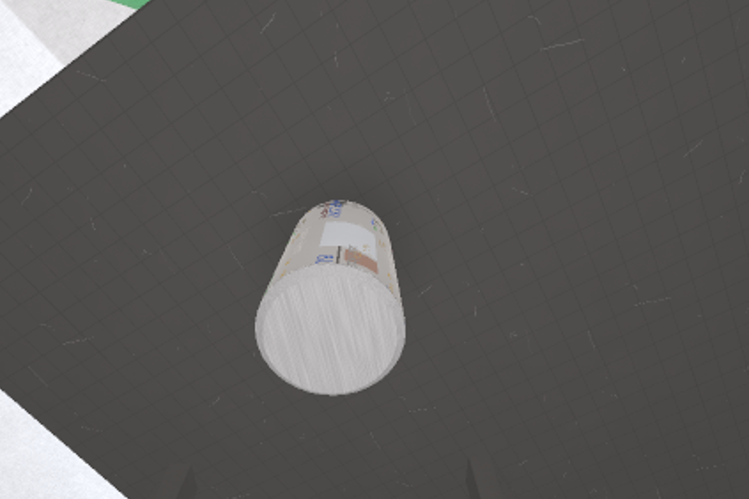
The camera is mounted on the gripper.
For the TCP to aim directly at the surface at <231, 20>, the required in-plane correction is 6 centimeters left and 12 centimeters up.
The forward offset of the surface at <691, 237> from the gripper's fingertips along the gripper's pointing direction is 21 centimeters.
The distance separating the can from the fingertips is 8 centimeters.
